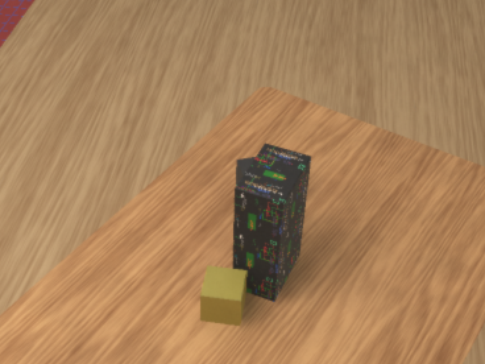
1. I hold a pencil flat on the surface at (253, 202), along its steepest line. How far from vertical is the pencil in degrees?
0
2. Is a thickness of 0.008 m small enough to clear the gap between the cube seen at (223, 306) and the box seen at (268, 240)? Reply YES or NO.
NO
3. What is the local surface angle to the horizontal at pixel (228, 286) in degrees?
0
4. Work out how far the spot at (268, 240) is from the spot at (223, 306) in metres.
0.079
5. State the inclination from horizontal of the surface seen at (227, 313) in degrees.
90
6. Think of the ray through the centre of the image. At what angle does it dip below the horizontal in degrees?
41
